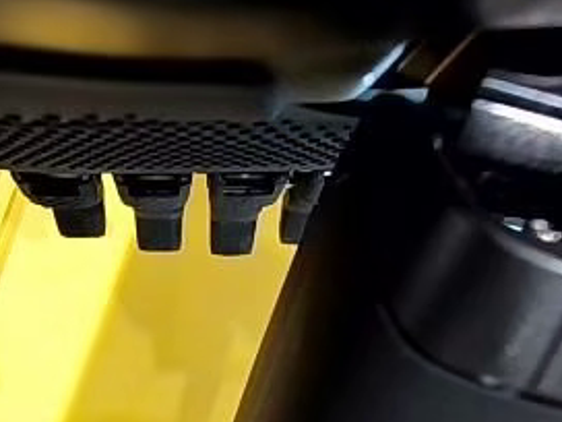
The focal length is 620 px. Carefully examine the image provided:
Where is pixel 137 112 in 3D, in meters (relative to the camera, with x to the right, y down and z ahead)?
(-0.014, -0.009, 0.061)

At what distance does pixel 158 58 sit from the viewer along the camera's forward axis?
0.172ft

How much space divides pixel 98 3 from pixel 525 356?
4.3 cm

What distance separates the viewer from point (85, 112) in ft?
0.202

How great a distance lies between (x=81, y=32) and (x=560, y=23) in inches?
1.41

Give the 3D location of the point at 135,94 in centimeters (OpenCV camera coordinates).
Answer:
(-1.3, -1.0, 5.6)

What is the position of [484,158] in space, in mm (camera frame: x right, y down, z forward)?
(16, -4, 55)

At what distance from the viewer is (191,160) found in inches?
3.36

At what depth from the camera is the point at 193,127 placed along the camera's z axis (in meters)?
0.069

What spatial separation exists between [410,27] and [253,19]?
0.039ft

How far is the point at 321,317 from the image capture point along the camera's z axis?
61 millimetres

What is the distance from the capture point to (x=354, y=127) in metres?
0.069

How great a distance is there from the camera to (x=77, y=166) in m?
0.087

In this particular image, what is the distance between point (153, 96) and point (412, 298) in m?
0.029

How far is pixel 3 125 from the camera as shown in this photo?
66 millimetres

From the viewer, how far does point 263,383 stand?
70 millimetres
